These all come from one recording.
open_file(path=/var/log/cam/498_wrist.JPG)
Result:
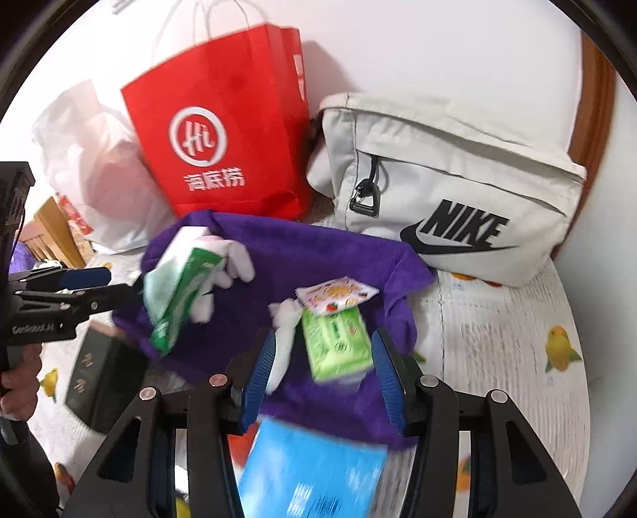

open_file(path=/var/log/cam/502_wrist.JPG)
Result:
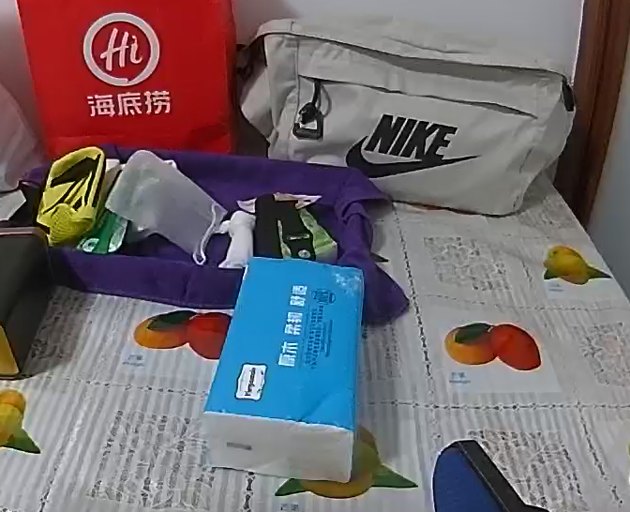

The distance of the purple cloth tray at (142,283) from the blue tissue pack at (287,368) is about 0.185m.
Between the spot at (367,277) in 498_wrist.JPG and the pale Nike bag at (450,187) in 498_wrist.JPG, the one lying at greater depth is the spot at (367,277) in 498_wrist.JPG.
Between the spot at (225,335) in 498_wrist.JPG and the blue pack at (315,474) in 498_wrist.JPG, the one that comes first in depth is the blue pack at (315,474) in 498_wrist.JPG.
